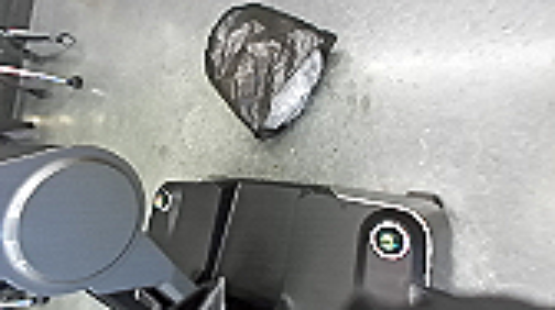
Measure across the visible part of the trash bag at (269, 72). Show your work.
Real size ≈ 30.1 cm
Edges: (210, 43), (308, 92)
Size in pixels = √((308 − 210)² + (92 − 43)²) = 110 px
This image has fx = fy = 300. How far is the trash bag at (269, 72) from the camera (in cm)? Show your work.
Distance = focal length × real size / size in pixels = 300 × 30.1 / 110 = 82.1 cm
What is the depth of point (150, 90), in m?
1.292
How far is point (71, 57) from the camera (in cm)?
174.4
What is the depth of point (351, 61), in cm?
82.2
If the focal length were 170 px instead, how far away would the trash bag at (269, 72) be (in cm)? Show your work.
Distance = focal length × real size / size in pixels = 170 × 30.1 / 110 = 46.5 cm
